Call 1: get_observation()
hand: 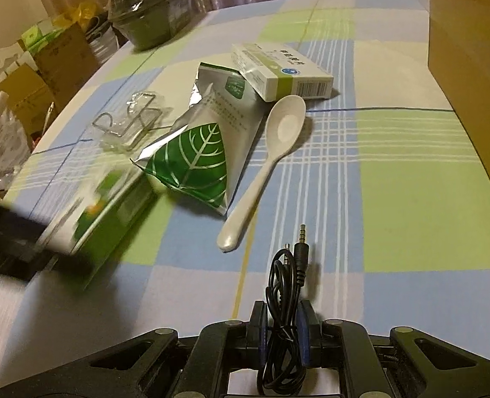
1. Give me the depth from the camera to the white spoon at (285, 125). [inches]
10.8 inches or so.
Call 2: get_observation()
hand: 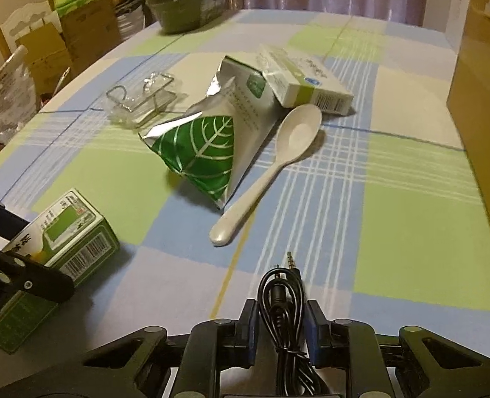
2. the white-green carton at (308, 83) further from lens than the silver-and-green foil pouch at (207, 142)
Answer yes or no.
Yes.
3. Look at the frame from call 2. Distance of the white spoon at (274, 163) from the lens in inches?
Maybe 10.0 inches.
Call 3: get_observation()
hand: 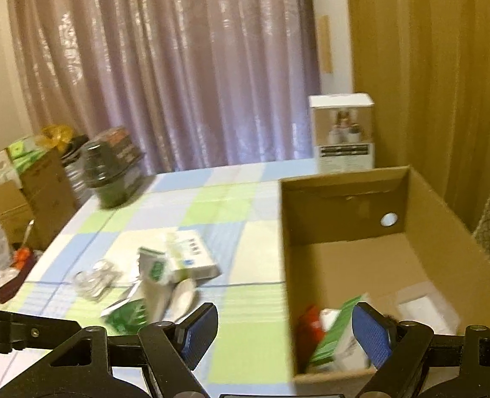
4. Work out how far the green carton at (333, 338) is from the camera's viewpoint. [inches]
I'd estimate 11.3 inches.
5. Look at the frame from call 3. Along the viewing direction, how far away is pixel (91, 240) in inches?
Looks like 26.3 inches.
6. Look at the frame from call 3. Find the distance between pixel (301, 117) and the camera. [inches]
Roughly 63.0 inches.
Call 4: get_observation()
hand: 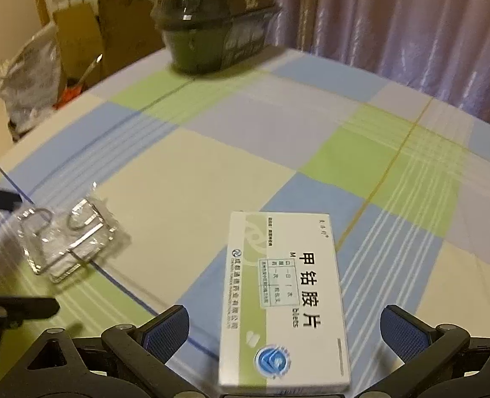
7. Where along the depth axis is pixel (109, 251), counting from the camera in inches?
Depth: 9.0 inches.
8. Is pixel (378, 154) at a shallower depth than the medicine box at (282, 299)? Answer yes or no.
No.
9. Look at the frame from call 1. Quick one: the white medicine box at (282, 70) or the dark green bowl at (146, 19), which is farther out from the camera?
The dark green bowl is more distant.
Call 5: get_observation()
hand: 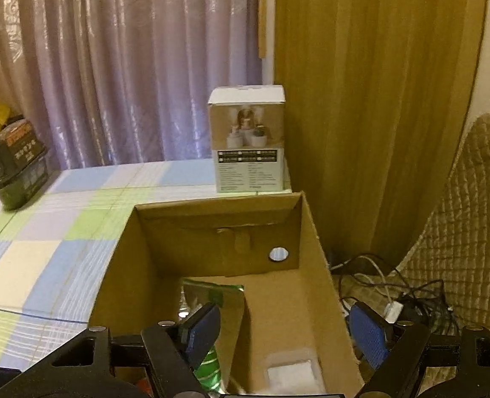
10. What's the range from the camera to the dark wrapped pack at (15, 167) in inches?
Roughly 23.3 inches from the viewpoint.
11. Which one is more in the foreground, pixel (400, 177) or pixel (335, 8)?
Pixel (335, 8), by the look of it.
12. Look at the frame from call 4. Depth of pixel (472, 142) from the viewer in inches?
Roughly 12.9 inches from the viewpoint.
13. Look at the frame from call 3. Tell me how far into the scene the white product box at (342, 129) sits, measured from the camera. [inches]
Close to 25.1 inches.
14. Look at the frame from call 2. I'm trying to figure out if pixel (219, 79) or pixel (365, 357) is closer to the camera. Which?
Pixel (365, 357) is closer.
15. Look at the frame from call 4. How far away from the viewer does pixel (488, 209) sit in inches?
Approximately 9.8 inches.
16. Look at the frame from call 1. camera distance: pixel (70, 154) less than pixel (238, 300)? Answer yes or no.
No.
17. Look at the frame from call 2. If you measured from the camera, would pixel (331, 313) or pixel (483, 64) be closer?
Pixel (331, 313), it seems.
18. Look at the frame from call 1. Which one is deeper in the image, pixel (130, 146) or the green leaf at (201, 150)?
Farther: pixel (130, 146)
